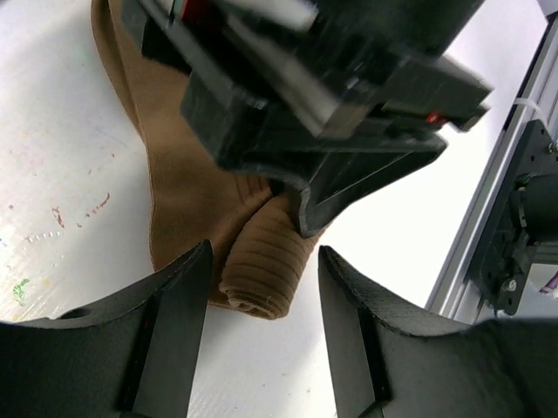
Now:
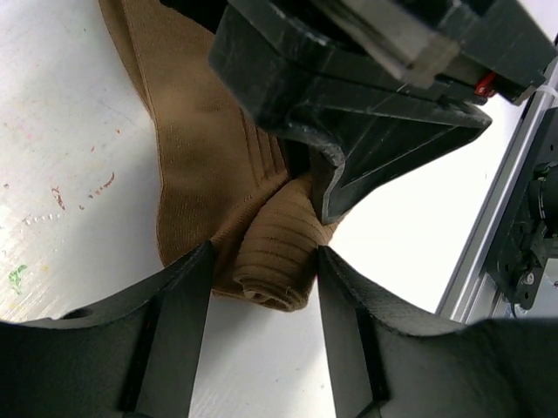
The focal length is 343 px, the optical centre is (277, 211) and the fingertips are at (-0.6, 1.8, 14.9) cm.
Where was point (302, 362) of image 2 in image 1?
[288, 368]
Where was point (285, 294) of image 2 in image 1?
[266, 304]
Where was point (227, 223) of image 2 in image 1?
[215, 237]
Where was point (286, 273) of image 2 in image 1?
[267, 284]
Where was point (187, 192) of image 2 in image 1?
[176, 210]
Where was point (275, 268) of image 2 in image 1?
[257, 280]
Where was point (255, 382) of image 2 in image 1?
[242, 386]
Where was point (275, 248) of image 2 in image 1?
[257, 261]
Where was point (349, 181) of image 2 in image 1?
[322, 199]
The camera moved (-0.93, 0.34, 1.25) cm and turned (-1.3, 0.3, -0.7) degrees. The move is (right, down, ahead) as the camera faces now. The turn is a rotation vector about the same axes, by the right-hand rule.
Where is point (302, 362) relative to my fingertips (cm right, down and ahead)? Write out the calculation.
In image 1: (288, 368)
Lens distortion: small
Without the rotation = (288, 368) rotated by (1.3, -0.3, 0.7) degrees = (284, 359)
Shift in x = 284 - 302 = -18 px
Pixels from centre = 284 - 277 = 7 px
Depth = (focal length × move right - pixels from centre × move ahead) / shift = (343 × (-0.93) - 7 × 1.25) / (-18) = (-318.99 - 8.75) / (-18) = -327.74 / (-18) = 18.2 cm
Right of the camera = (x - centre x) × depth / focal length = (302 - 277) × 18.2 / 343 = 1.3 cm
Down from the camera = (y - centre y) × depth / focal length = (362 - 211) × 18.2 / 343 = 8.0 cm
Offset = (right, down, depth) - fingertips = (1.3, 8.0, 18.2) - (-0.6, 1.8, 14.9) = (1.9, 6.2, 3.3) cm
Between the fingers? no
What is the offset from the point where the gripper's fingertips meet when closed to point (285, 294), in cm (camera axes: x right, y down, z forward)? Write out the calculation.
In image 1: (266, 304)
Lens distortion: small
Without the rotation = (266, 304) rotated by (1.3, -0.3, 0.7) degrees = (263, 296)
Shift in x = 263 - 285 = -22 px
Pixels from centre = 263 - 277 = -14 px
Depth = (focal length × move right - pixels from centre × move ahead) / shift = (343 × (-0.93) - (-14) × 1.25) / (-22) = (-318.99 - (-17.5)) / (-22) = -301.49 / (-22) = 13.7 cm
Right of the camera = (x - centre x) × depth / focal length = (285 - 277) × 13.7 / 343 = 0.3 cm
Down from the camera = (y - centre y) × depth / focal length = (294 - 211) × 13.7 / 343 = 3.3 cm
Offset = (right, down, depth) - fingertips = (0.3, 3.3, 13.7) - (-0.6, 1.8, 14.9) = (0.9, 1.5, -1.2) cm
Between the fingers? yes
